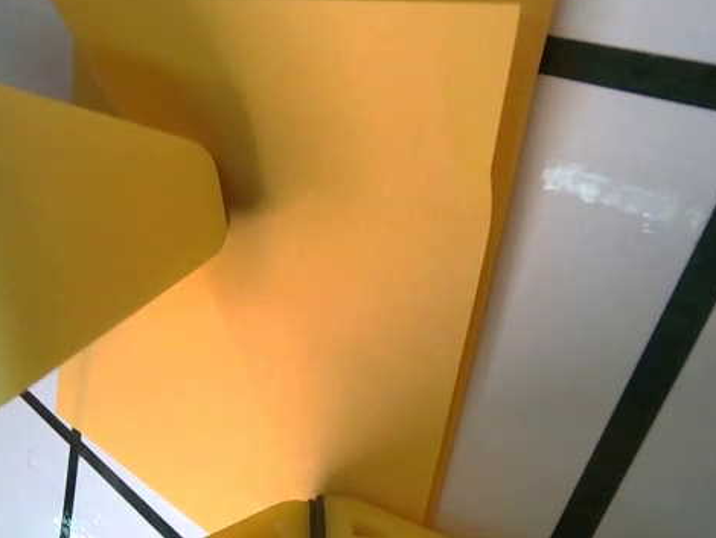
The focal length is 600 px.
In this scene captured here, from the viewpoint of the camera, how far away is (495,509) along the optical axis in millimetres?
77

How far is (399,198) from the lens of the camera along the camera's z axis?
0.256 feet

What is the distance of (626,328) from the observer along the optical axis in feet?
0.22

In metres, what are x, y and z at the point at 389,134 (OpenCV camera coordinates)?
(0.004, -0.017, 0.078)

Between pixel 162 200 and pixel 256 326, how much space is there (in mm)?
28

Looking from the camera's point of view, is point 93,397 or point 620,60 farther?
point 93,397

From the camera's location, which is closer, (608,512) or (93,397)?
(608,512)

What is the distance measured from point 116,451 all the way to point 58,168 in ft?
0.27

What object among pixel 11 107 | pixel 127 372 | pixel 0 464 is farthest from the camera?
pixel 0 464

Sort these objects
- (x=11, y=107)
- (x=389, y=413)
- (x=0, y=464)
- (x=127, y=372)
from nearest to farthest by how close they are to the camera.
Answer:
1. (x=11, y=107)
2. (x=389, y=413)
3. (x=127, y=372)
4. (x=0, y=464)

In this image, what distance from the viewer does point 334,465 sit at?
9.0 cm

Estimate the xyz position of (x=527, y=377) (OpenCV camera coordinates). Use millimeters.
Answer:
(20, 13, 74)

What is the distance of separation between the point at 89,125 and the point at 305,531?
0.06 meters

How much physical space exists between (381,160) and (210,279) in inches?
1.52

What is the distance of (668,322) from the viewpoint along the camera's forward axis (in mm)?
65

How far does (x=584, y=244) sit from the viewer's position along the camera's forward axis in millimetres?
69

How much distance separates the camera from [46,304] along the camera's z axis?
6.2 cm

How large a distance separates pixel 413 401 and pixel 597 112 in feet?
0.14

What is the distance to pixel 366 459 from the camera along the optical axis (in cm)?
8.6

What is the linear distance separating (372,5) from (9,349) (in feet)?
0.19

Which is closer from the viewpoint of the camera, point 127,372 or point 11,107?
point 11,107

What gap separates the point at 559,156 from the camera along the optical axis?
0.07 m

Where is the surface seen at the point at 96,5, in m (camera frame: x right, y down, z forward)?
(-0.045, -0.045, 0.103)
